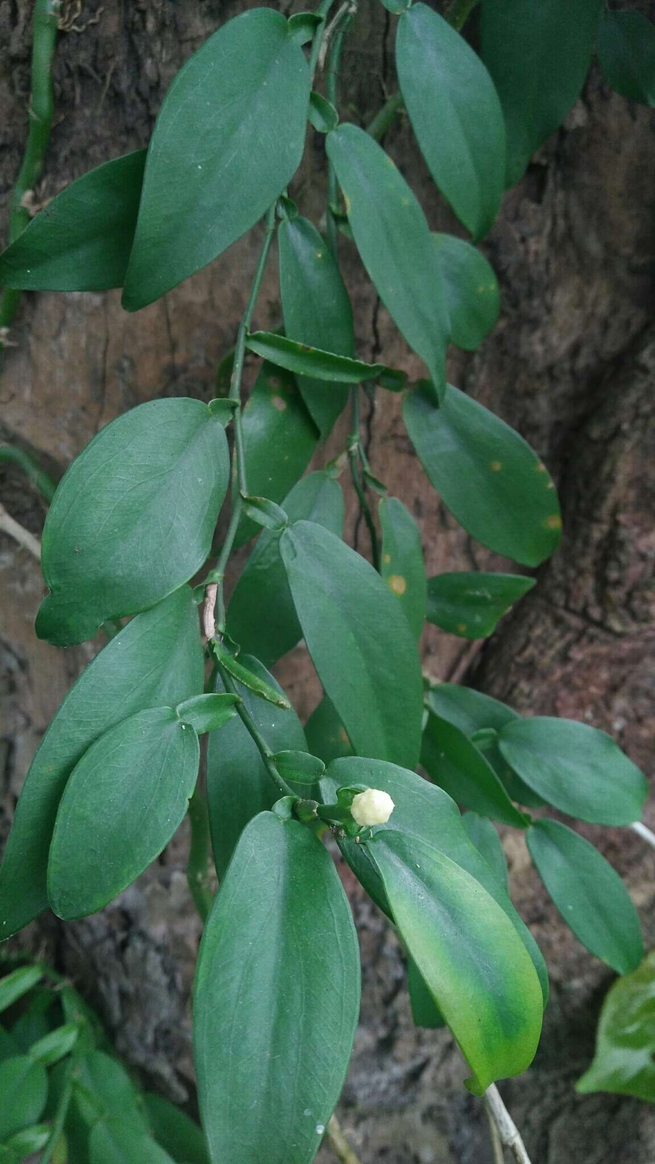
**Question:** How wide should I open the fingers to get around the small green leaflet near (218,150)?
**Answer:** Somewhere near 3.5 cm.

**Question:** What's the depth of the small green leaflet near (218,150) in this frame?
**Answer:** Looks like 25.8 cm.

